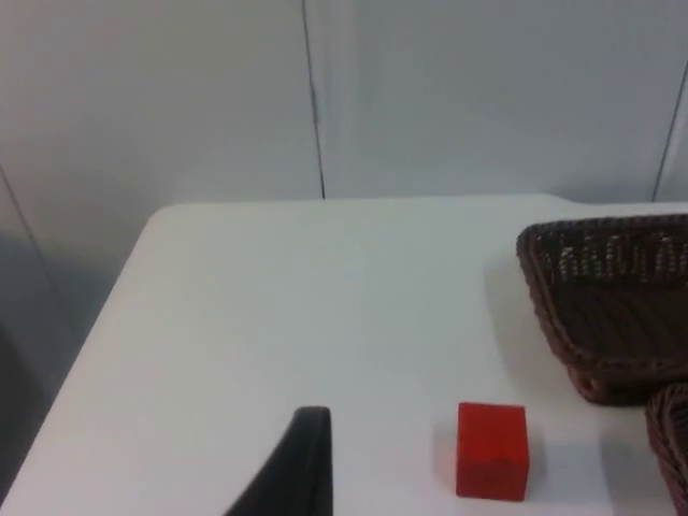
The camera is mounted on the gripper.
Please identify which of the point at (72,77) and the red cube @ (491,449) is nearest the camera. the red cube @ (491,449)
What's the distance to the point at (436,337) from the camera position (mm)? 617 mm
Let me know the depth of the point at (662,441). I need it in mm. 442 mm
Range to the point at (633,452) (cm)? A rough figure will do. 51 cm
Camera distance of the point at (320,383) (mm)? 581 mm
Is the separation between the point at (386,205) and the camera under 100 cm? yes
